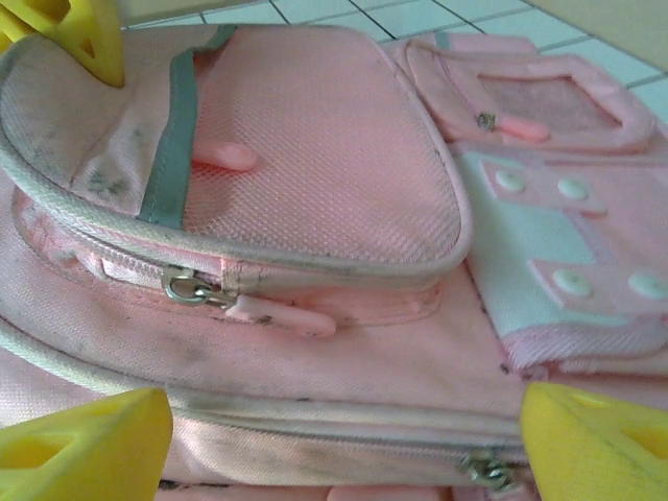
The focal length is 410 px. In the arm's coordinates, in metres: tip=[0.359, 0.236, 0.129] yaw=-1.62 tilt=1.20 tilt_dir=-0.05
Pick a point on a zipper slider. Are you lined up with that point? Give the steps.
Zipper slider: at (182, 286)
Where the gripper would land if it went straight down: (343, 446)
Gap right in the picture: about -0.044 m
Gap up in the picture: about 0.032 m
Picture right, in the arm's axes = (cos(yaw), sin(yaw)) = (cos(-1.62), sin(-1.62)) = (-0.049, -0.999)
Picture up, in the arm's axes = (-sin(yaw), cos(yaw)) = (0.999, -0.049)
Move = gap right * picture right + gap up * picture up = -0.044 * (-0.049, -0.999) + 0.032 * (0.999, -0.049) = (0.034, 0.042) m
Goal = tip + move = (0.359, 0.236) + (0.034, 0.042) = (0.393, 0.278) m
Distance to move = sqrt(0.034^2 + 0.042^2) = 0.054 m
Lined up (within 0.02 m)? 0.054 >= 0.02, so no
